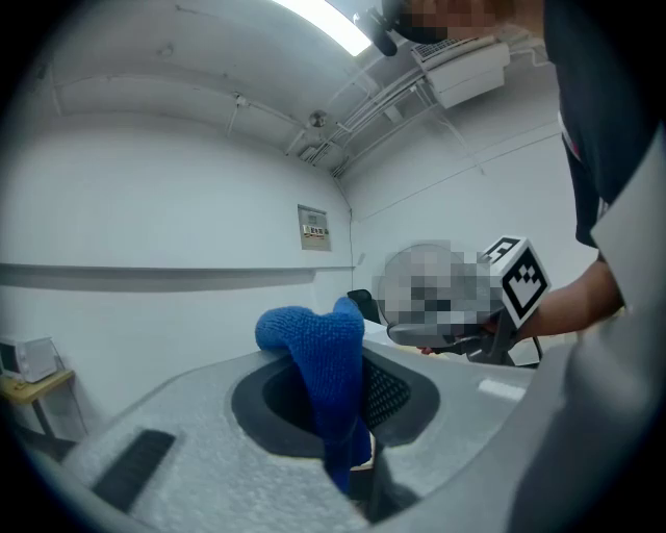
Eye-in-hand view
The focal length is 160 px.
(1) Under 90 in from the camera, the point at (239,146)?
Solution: Yes
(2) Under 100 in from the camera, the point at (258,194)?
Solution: Yes
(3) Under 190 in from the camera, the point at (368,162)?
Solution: Yes
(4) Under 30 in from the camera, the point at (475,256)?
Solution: No
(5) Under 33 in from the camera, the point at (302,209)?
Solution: No
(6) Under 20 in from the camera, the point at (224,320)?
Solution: No
